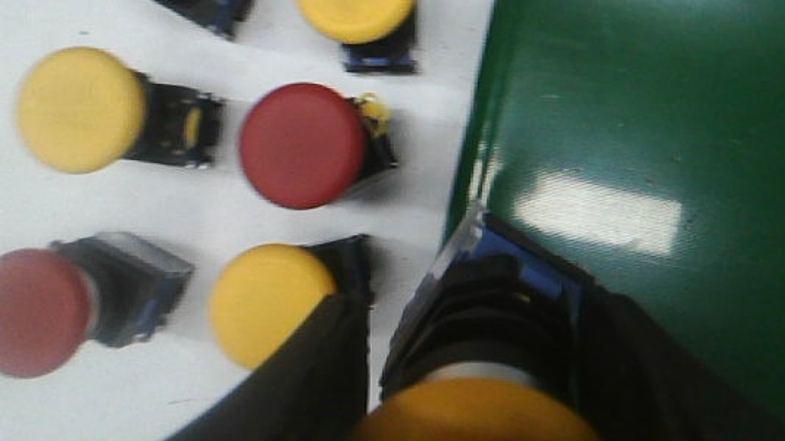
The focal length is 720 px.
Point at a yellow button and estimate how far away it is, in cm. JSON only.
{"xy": [83, 106], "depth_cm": 21.6}
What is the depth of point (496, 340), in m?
0.115
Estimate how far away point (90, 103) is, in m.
0.216
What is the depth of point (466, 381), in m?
0.098
